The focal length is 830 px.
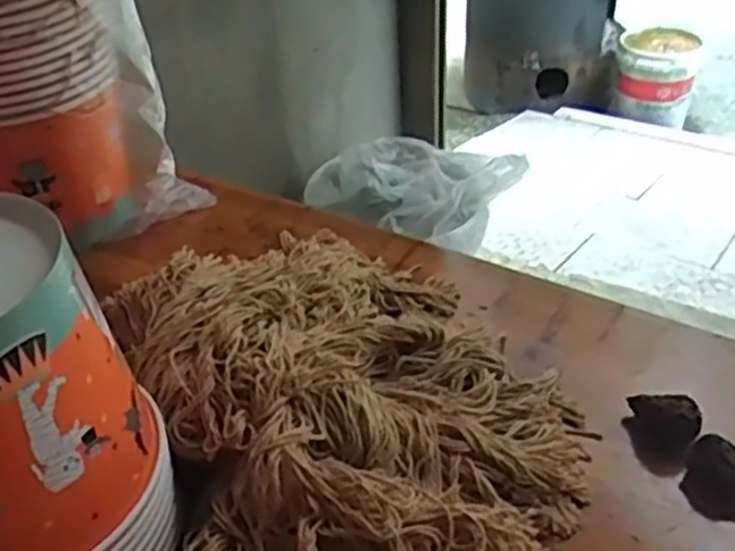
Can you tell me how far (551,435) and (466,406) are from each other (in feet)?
0.170

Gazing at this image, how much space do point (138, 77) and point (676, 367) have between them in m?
0.455

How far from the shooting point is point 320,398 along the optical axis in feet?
1.518

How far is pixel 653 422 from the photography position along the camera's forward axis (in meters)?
0.497

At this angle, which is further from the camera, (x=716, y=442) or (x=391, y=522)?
(x=716, y=442)

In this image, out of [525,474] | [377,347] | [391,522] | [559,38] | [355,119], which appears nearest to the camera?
[391,522]

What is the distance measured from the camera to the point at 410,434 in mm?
456

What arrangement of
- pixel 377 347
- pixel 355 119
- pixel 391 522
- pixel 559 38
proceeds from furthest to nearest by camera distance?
1. pixel 559 38
2. pixel 355 119
3. pixel 377 347
4. pixel 391 522

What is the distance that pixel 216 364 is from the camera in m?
0.476

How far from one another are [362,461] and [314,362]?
0.071m

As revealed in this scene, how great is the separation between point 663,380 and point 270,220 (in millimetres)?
345

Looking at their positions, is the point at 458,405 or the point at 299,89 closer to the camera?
the point at 458,405

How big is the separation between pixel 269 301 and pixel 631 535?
25.5cm

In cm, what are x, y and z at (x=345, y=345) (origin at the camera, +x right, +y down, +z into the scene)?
(-1.3, 4.3, 50.7)

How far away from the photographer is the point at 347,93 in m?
1.502

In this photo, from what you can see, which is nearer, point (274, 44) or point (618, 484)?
point (618, 484)

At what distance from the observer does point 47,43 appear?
589 millimetres

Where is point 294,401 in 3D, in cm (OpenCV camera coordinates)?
(-4.1, 7.1, 46.4)

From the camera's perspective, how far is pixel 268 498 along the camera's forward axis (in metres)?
0.419

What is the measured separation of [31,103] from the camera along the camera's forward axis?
1.987 ft

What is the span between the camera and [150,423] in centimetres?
44.6

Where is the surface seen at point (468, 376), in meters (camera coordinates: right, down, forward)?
(0.062, 0.063, 0.513)

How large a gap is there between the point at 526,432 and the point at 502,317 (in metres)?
0.142
